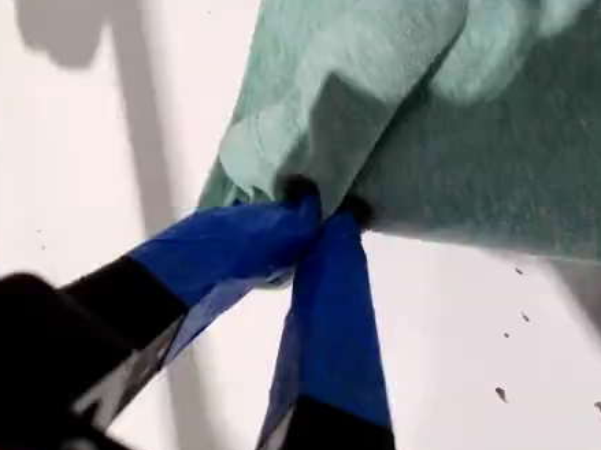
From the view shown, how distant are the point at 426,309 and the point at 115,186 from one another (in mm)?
190

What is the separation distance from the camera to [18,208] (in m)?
0.419

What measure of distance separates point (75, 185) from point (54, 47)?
0.071 metres

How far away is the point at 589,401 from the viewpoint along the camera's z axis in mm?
181

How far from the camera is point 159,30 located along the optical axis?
0.931ft

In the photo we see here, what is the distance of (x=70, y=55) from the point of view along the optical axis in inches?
13.13

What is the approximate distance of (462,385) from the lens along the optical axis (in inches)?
8.24

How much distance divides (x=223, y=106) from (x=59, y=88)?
4.89 inches

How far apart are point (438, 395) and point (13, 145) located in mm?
299

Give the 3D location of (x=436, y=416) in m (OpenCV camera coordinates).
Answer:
(0.045, 0.064, 0.220)

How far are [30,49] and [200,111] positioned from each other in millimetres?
133

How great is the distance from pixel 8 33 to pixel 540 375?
0.318 m

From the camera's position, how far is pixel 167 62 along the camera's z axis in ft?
0.931

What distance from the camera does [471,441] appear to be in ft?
0.698

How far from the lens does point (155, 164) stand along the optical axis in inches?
12.23

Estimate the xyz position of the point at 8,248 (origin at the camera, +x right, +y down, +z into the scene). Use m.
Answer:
(-0.192, 0.016, 0.445)

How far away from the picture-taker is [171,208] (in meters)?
0.311

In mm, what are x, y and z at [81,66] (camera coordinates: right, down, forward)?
(-106, -77, 330)

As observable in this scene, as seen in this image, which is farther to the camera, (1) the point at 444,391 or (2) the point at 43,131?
(2) the point at 43,131

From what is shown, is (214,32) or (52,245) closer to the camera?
(214,32)

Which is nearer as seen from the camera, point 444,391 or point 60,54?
point 444,391
